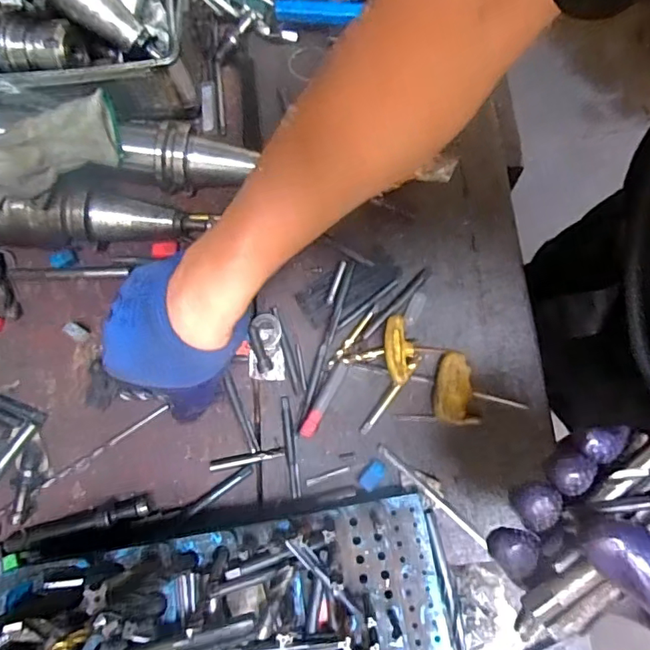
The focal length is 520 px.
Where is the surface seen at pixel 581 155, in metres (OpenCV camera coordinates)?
(0.691, -0.458, 1.403)

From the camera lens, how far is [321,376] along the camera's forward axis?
17.14 inches

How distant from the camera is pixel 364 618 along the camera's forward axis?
35.9 cm

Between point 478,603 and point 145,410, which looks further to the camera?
point 145,410

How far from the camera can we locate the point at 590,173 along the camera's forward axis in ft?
4.68

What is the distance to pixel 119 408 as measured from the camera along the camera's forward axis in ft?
1.43

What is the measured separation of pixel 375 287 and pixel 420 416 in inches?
4.62

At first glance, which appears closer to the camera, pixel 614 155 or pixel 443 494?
pixel 443 494

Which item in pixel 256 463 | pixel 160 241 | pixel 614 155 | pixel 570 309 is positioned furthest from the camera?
pixel 614 155

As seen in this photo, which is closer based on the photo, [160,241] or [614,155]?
[160,241]

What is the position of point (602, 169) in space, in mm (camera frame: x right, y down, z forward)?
(757, -426, 1422)

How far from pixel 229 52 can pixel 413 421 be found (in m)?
0.39

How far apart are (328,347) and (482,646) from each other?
9.85 inches

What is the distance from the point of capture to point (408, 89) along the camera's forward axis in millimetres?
289

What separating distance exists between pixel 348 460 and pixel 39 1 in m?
0.45

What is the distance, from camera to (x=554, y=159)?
1.41 meters

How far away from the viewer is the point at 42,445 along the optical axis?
0.43 meters

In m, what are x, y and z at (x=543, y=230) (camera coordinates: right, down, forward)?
(0.623, -0.269, 1.485)

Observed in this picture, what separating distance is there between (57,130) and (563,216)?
4.581 feet

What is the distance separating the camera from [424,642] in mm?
369

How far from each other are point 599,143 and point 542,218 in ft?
0.77

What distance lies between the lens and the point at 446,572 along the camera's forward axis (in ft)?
1.29

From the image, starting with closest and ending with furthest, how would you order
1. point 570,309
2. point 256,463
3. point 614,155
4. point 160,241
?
point 570,309, point 256,463, point 160,241, point 614,155
